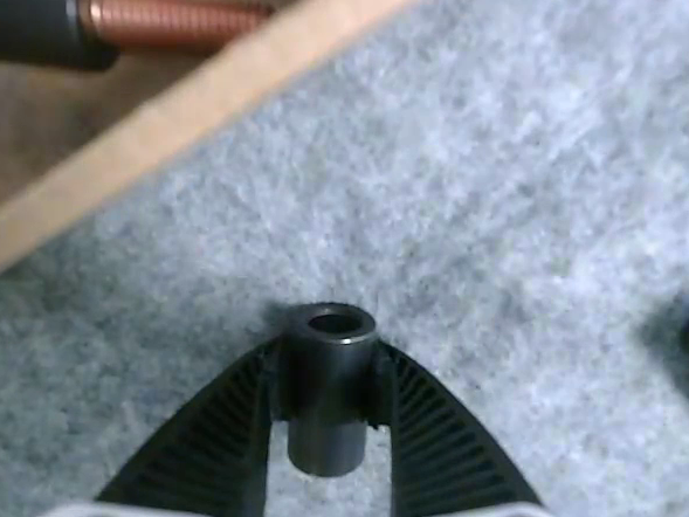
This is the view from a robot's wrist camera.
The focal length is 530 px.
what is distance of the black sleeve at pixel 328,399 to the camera 109 millimetres
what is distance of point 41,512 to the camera 146 millimetres
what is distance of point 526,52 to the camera 95 millimetres
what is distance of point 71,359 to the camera 127 millimetres
